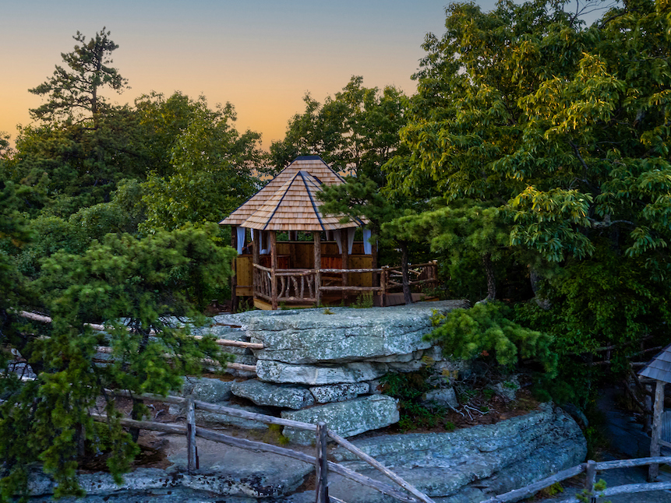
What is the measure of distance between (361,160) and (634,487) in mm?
15648

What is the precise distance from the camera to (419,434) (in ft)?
34.7

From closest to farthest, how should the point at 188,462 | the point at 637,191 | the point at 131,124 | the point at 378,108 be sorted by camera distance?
1. the point at 188,462
2. the point at 637,191
3. the point at 378,108
4. the point at 131,124

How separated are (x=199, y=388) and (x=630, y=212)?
34.2 feet

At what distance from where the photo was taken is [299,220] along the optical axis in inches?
541

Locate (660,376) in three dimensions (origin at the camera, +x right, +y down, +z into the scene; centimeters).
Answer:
(687, 265, 1108)

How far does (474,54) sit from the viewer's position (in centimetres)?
1320

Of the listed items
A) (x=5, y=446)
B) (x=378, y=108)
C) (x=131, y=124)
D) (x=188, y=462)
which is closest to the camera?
(x=5, y=446)

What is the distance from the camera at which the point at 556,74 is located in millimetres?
12028

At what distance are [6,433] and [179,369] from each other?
245 centimetres

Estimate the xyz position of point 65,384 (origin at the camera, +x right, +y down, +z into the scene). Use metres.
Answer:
(-3.64, 1.79, 6.92)

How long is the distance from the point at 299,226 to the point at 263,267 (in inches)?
68.7

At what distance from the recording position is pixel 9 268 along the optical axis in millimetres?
7364

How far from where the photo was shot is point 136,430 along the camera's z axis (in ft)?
29.4

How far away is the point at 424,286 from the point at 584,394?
5.40 m

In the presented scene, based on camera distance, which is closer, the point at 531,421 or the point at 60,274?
the point at 60,274

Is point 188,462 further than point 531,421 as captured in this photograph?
No

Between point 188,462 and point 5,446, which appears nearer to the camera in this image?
point 5,446

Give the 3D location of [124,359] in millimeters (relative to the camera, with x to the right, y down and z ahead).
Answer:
(-3182, 1626, 7763)

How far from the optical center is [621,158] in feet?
37.2

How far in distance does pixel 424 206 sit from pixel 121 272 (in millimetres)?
8777

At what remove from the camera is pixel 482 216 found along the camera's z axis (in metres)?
11.3

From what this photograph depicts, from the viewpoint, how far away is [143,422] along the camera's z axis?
28.5ft
